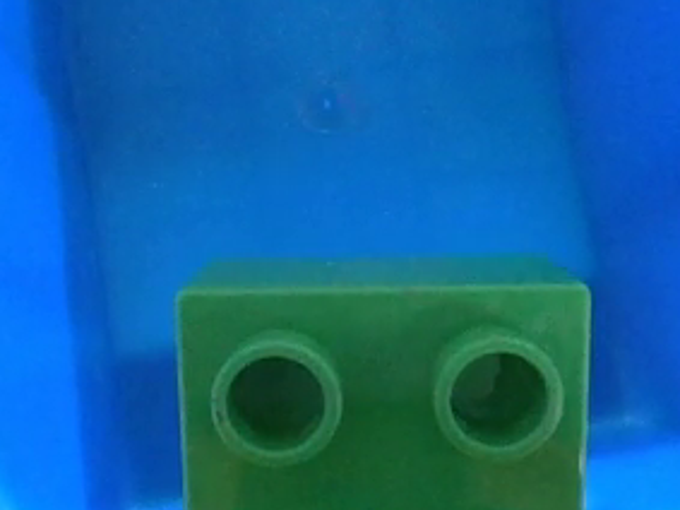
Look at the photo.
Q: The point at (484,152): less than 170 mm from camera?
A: nope
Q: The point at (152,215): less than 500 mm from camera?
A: yep
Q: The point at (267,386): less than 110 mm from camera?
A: yep
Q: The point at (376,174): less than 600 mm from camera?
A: yep
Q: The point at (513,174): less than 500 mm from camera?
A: yep
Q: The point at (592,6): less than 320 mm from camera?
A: yep
